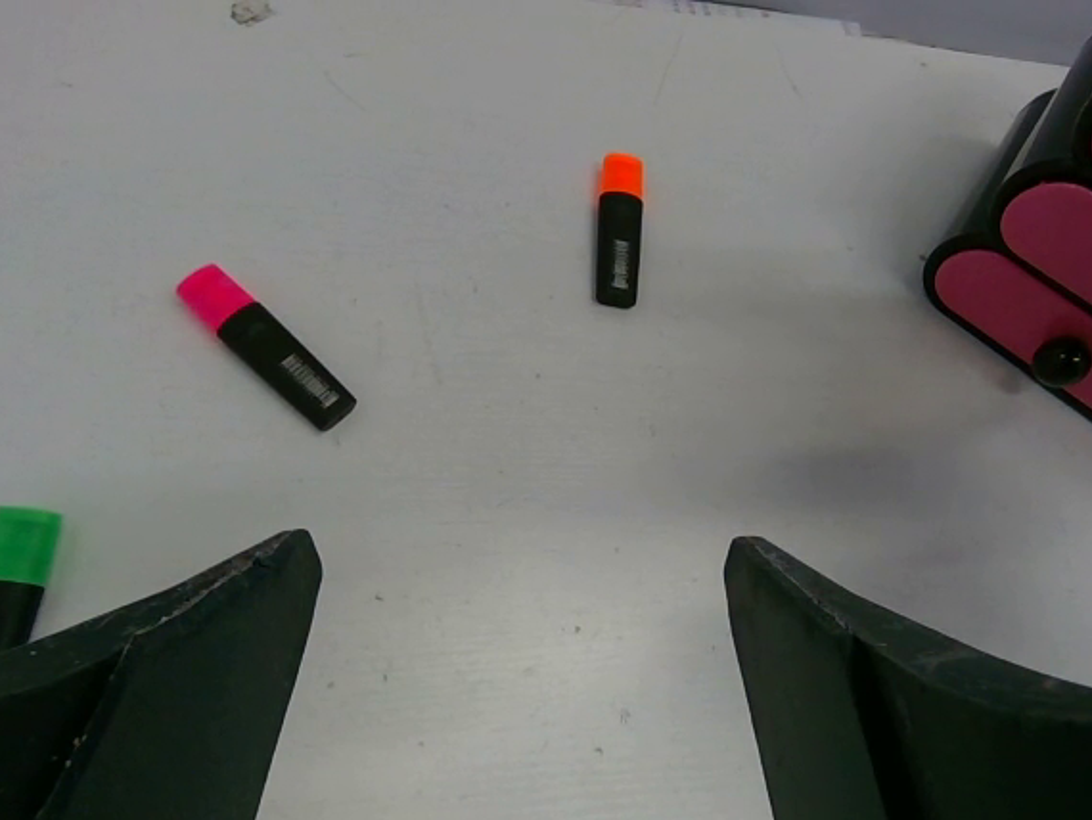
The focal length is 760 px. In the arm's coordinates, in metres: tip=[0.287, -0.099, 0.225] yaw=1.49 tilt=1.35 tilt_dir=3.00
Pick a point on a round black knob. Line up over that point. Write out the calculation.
Round black knob: at (1064, 359)
Going straight down, the gripper lands at: (426, 708)
Error right in the picture ~ 0.357 m
Error up in the picture ~ 0.202 m
Picture right, in the arm's axes = (cos(yaw), sin(yaw)) = (cos(1.49), sin(1.49)) = (0.081, 0.997)
Picture up, in the arm's axes = (-sin(yaw), cos(yaw)) = (-0.997, 0.081)
Move = error right * picture right + error up * picture up = 0.357 * (0.081, 0.997) + 0.202 * (-0.997, 0.081) = (-0.172, 0.372) m
New position = tip + move = (0.287, -0.099) + (-0.172, 0.372) = (0.115, 0.273) m
Length of the move = sqrt((-0.172)**2 + 0.372**2) = 0.410 m
Lined up before the move (within 0.02 m)? 0.410 >= 0.02, so no
